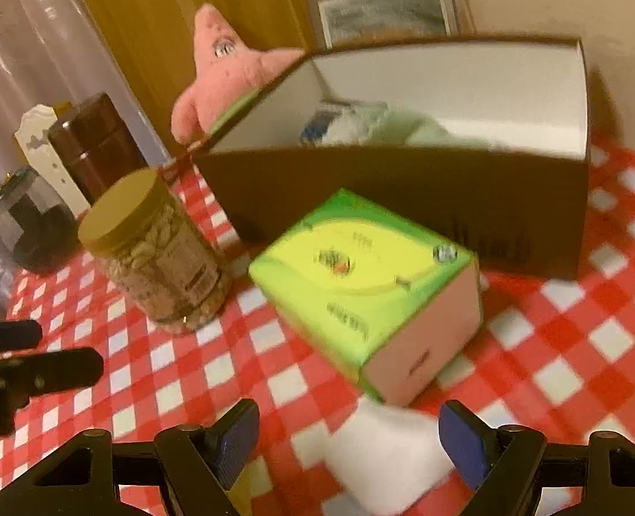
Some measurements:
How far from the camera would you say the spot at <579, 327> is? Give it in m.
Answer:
around 0.264 metres
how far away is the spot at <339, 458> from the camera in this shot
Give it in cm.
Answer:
around 26.0 centimetres
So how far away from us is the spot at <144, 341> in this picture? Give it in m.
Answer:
around 0.420 metres
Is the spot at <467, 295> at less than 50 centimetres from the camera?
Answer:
yes
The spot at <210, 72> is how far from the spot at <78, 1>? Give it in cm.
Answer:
around 101.4 centimetres
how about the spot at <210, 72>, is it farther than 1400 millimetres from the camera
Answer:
no
